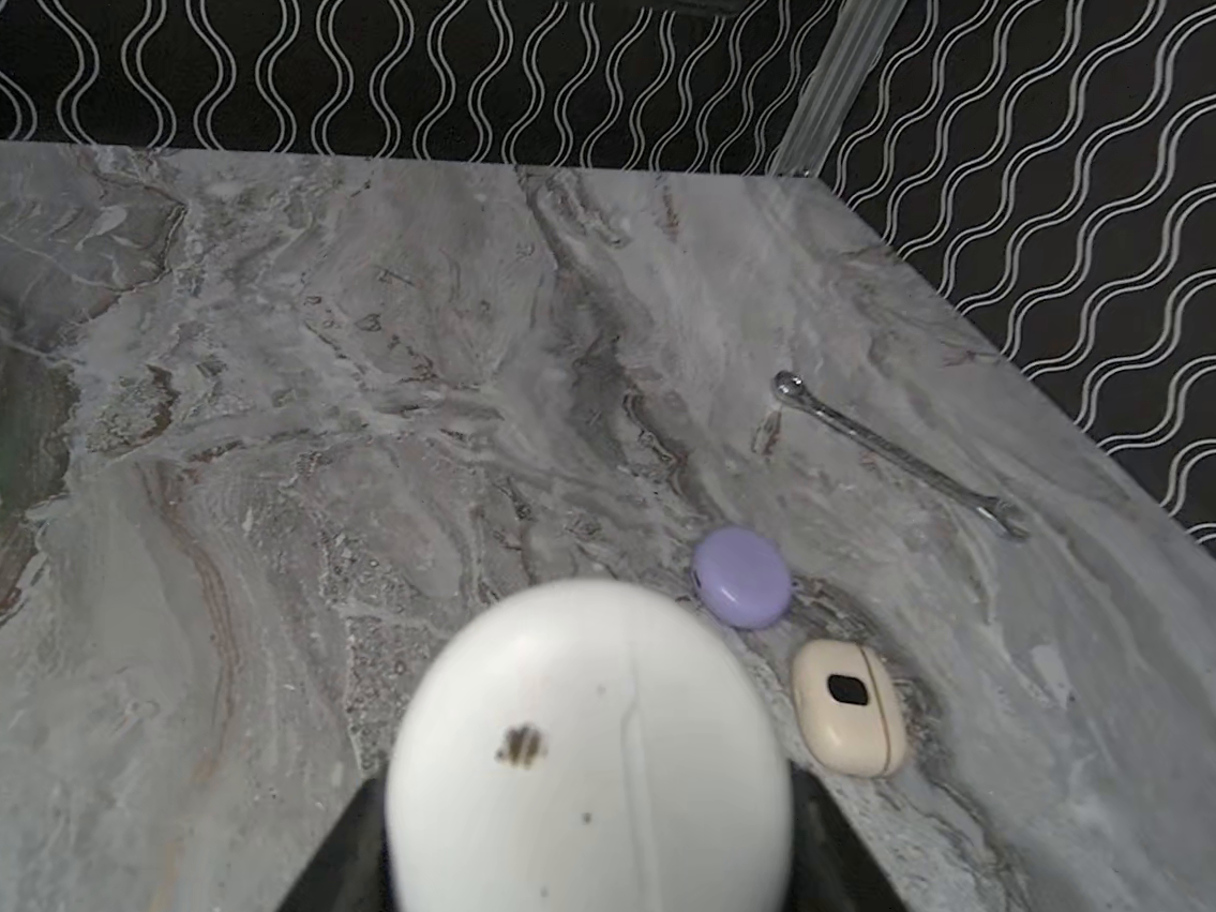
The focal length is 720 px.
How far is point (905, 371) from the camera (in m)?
0.55
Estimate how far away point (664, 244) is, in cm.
56.8
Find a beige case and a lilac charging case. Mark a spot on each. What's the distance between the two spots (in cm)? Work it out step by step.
Beige case: pixel (837, 674), depth ≈ 31.2 cm
Lilac charging case: pixel (737, 563), depth ≈ 34.3 cm
Offset across the image ≈ 5.4 cm
Depth offset = 34.3 − 31.2 = 3.1 cm
Straight-line distance = √(offset across the image² + depth offset²) = √(5.4² + 3.1²) = 6.2 cm
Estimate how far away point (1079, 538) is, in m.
0.47
